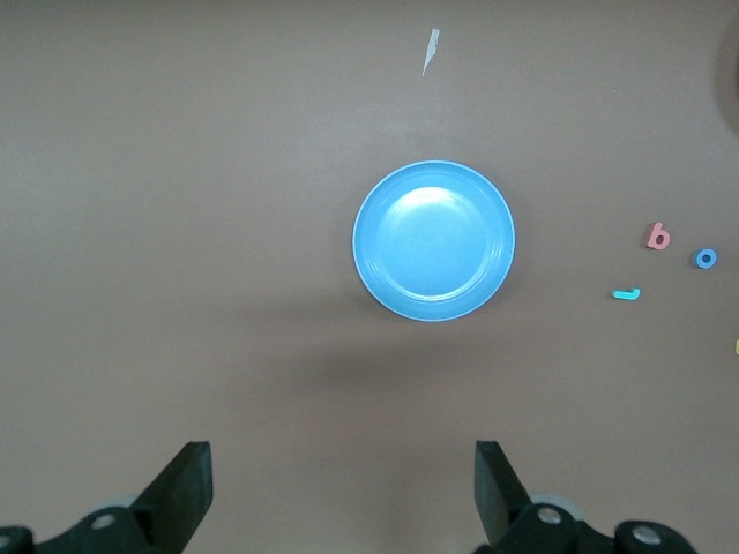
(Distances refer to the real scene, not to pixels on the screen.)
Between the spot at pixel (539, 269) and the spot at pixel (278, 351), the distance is 357 mm.
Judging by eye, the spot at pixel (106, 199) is 568 mm from the camera.
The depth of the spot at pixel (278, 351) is 595 mm.
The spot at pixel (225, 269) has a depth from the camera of 579 mm.
